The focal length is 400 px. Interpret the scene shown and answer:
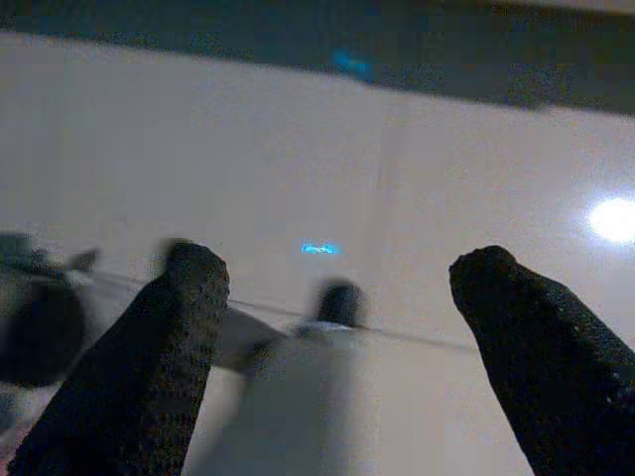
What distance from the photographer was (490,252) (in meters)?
0.095

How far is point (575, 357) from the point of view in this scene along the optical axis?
0.203ft

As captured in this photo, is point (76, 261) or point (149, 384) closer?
point (149, 384)

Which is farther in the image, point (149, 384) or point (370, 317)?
point (370, 317)

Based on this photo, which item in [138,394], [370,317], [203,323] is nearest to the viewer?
[138,394]

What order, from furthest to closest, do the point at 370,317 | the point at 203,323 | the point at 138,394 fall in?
the point at 370,317 → the point at 203,323 → the point at 138,394

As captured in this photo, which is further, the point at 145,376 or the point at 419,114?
the point at 419,114

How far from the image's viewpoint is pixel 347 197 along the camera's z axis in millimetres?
604

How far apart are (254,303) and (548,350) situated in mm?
567

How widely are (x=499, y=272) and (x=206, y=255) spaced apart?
2.68 inches

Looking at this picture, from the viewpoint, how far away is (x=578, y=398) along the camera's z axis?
60 mm

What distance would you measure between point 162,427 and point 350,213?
0.549 m

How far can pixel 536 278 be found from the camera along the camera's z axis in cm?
7.9

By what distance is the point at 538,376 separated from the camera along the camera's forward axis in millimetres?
69

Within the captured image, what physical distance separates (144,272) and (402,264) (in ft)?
1.334

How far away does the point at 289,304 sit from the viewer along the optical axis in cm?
60.6

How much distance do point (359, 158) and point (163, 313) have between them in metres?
0.557

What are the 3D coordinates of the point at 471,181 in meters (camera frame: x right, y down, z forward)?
(0.233, -0.075, 0.580)

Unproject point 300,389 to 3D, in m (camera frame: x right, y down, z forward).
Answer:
(-0.006, 0.070, 0.177)

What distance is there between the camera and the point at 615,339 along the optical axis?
64 mm

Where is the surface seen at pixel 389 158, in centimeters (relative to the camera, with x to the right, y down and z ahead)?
(11.4, -11.3, 59.8)

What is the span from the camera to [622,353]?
0.061 m
